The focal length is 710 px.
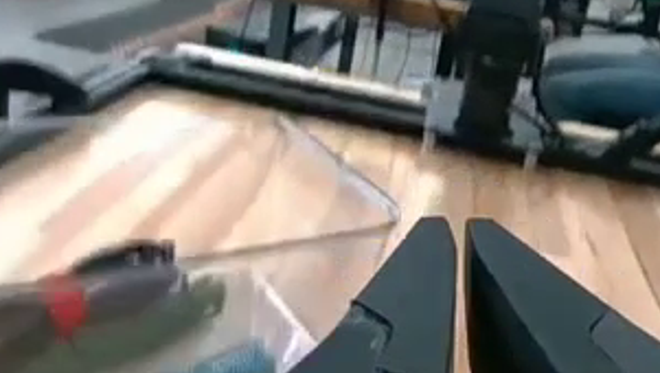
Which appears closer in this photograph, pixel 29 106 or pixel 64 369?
pixel 64 369

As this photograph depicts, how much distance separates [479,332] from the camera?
88 millimetres

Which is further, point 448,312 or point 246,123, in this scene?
point 246,123

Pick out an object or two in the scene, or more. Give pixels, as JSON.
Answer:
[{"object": "red band", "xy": [55, 312]}]

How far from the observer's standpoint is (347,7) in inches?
71.41

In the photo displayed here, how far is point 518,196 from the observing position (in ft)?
2.186

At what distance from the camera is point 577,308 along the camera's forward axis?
7.3 centimetres

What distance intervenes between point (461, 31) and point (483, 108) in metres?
0.086

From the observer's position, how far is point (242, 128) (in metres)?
0.730

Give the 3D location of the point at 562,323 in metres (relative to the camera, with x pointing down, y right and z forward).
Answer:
(0.014, 0.023, 0.070)

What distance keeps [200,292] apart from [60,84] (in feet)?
1.354

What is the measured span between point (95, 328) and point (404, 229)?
11.91 inches

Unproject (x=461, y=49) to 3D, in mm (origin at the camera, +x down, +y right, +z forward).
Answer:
(-145, 140, 732)

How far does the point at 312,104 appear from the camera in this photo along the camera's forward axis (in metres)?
0.787

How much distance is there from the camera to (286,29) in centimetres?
189.2

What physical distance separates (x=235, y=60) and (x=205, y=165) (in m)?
0.294

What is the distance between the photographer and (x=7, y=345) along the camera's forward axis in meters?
0.300

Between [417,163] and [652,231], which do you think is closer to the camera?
[652,231]
